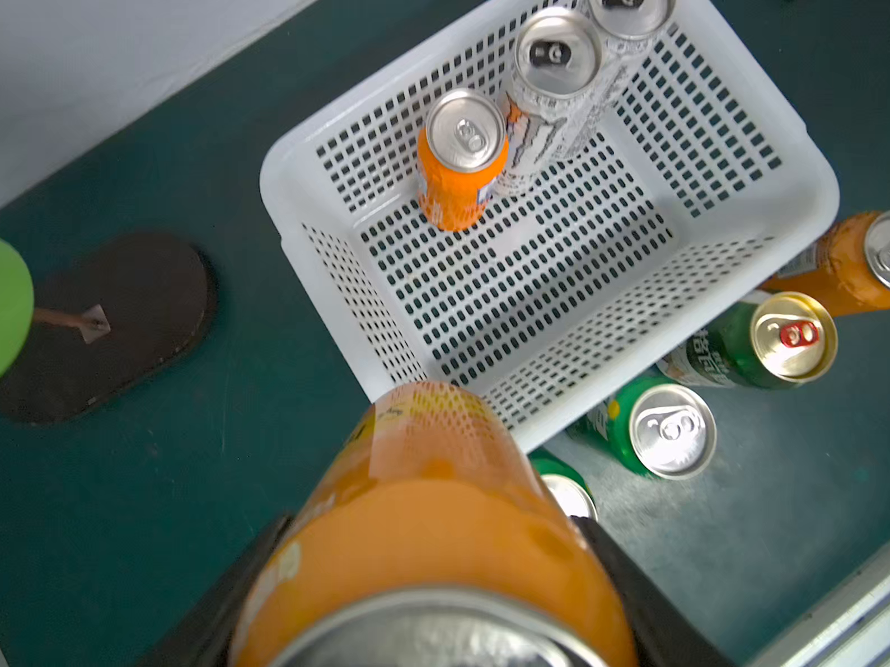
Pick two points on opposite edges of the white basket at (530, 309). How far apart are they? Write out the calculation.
Real size ≈ 34.4 cm
Edge pixels: (335, 341), (752, 57)
Apparent size = √((752 − 335)² + (341 − 57)²) = 505 px
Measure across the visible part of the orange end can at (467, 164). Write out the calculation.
Real size ≈ 5.8 cm
Edge pixels: (417, 142), (495, 177)
Apparent size = √((495 − 417)² + (177 − 142)²) = 85 px
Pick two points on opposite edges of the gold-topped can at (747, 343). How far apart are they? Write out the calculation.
Real size ≈ 5.8 cm
Edge pixels: (747, 385), (748, 294)
Apparent size = √((748 − 747)² + (385 − 294)²) = 91 px
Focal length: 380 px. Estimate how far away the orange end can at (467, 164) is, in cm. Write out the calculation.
Depth = focal length × real size ÷ apparent size = 380 × 5.8 ÷ 85 = 25.9 cm
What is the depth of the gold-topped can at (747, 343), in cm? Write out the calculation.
Depth = focal length × real size ÷ apparent size = 380 × 5.8 ÷ 91 = 24.2 cm
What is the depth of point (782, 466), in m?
0.34
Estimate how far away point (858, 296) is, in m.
0.26
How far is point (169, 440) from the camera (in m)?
0.35
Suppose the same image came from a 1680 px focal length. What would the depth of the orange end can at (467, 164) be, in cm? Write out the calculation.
Depth = focal length × real size ÷ apparent size = 1680 × 5.8 ÷ 85 = 114.6 cm
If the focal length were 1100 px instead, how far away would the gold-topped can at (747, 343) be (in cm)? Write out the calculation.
Depth = focal length × real size ÷ apparent size = 1100 × 5.8 ÷ 91 = 70.1 cm
